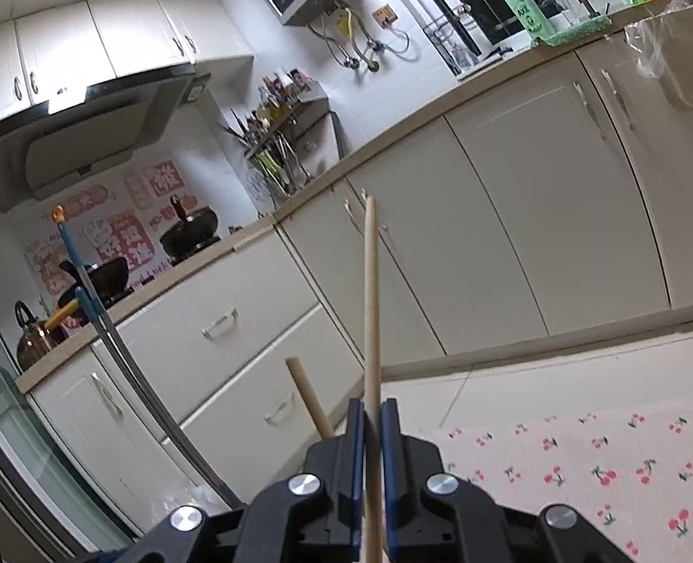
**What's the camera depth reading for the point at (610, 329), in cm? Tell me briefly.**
About 83.4cm from the camera.

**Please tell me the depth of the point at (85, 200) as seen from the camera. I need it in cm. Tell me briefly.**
137.6cm or so.

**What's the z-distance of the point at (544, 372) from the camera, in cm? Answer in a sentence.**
The camera is 94.0cm from the point at (544, 372).

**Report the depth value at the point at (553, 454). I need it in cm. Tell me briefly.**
Roughly 21.8cm from the viewpoint.

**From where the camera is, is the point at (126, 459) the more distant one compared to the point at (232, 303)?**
no

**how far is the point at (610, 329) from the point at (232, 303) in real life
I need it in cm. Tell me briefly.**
Around 112.9cm.

